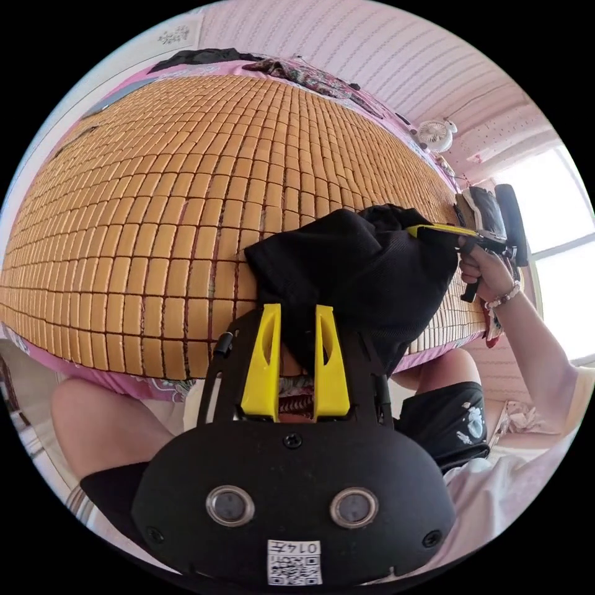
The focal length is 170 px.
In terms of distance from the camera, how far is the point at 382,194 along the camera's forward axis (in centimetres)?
30.9

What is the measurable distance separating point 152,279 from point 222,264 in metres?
0.077

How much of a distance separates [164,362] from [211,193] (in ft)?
0.656

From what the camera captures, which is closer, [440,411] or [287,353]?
[287,353]

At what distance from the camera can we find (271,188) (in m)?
0.204

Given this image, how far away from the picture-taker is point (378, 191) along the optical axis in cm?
30.4

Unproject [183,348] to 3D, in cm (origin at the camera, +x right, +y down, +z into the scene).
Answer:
(-11.2, 4.3, 14.5)

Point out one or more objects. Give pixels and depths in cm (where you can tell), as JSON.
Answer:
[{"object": "tan bamboo-tile bed mat", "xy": [155, 204], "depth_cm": 14.6}, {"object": "bunched black long-sleeved knit garment", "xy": [359, 273]}]

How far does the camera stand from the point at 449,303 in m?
0.353

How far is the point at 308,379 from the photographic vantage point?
19.4 centimetres

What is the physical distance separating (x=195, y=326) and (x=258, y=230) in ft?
0.410

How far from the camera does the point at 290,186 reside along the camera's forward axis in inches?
8.53

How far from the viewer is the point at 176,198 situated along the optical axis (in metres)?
0.157

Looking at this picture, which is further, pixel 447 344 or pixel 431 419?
pixel 447 344

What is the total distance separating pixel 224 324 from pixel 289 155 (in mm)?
280

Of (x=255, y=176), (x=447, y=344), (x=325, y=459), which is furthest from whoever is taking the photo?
(x=447, y=344)

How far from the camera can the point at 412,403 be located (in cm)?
30.3

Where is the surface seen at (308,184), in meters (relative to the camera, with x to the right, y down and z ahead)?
(0.015, -0.180, 0.229)
